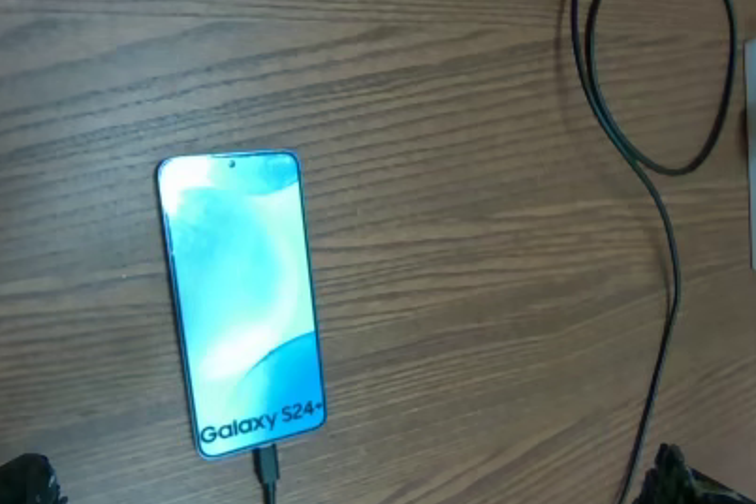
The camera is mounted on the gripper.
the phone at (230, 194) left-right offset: Left: 0.066 m
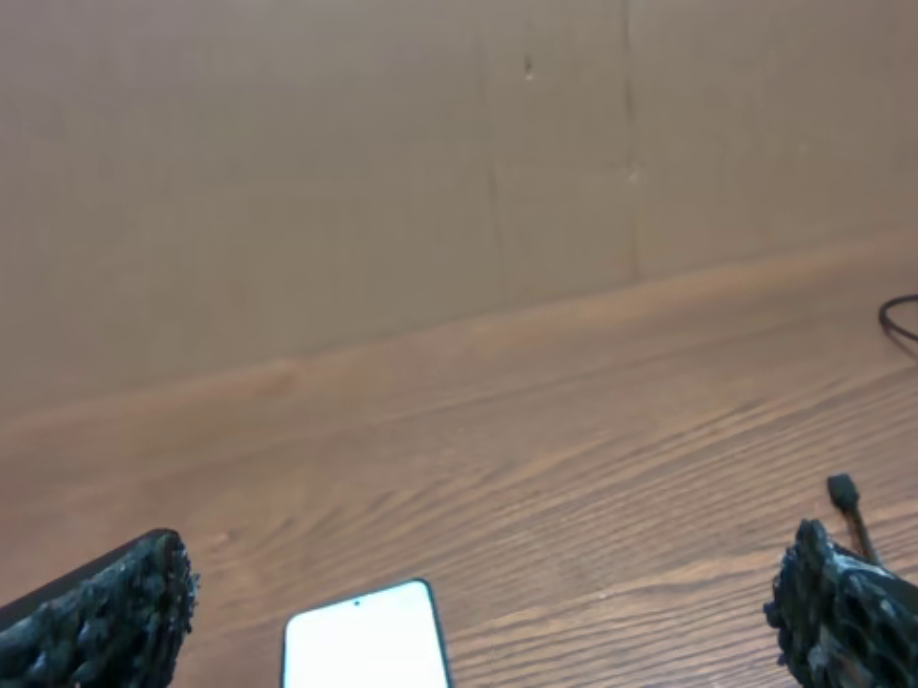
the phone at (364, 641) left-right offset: Left: 0.062 m
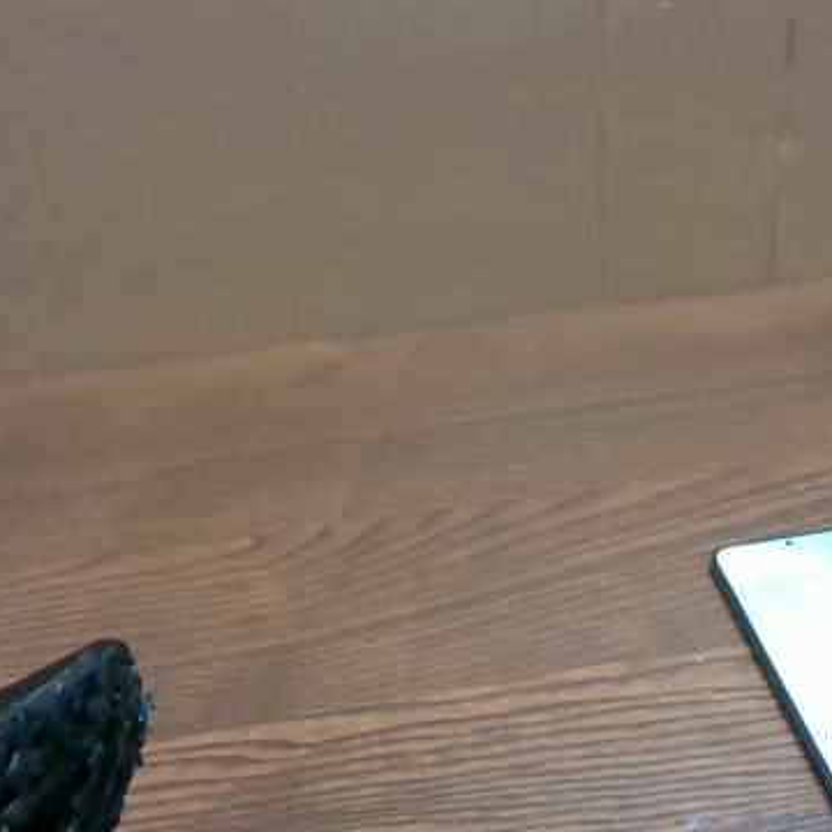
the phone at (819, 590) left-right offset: Right: 0.132 m
